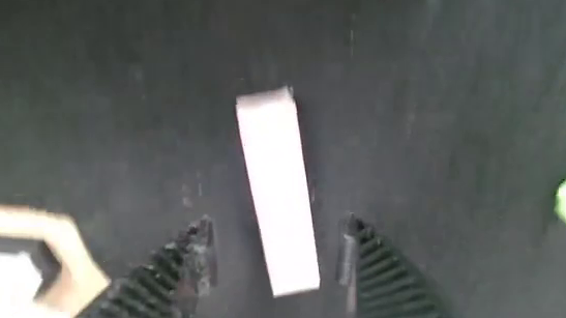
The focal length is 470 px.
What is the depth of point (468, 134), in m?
0.153
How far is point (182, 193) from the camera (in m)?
0.153
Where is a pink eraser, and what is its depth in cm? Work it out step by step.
Location: (278, 191)
Edge pixels: (253, 196), (308, 187)
Size in pixels = √((308 − 253)² + (196 − 187)²) = 56 px
Actual size ≈ 1.8 cm
Distance = focal length × actual size ÷ size in pixels = 470 × 1.8 ÷ 56 = 15.1 cm
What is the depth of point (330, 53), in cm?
13.9
